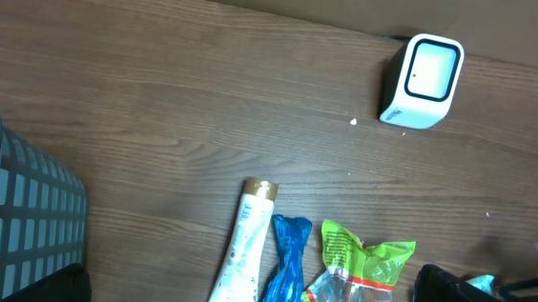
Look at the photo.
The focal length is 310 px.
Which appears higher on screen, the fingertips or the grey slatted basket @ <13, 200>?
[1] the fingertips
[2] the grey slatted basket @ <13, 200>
[2]
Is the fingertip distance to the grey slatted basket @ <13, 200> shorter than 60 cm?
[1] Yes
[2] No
[1]
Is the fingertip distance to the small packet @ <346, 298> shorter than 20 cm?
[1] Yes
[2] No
[2]
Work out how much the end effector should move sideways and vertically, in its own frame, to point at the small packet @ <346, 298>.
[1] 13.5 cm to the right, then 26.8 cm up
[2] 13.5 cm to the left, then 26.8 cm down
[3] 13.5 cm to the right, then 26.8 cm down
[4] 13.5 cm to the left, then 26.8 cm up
[3]
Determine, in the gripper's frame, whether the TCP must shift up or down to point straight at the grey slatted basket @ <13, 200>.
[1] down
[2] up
[1]
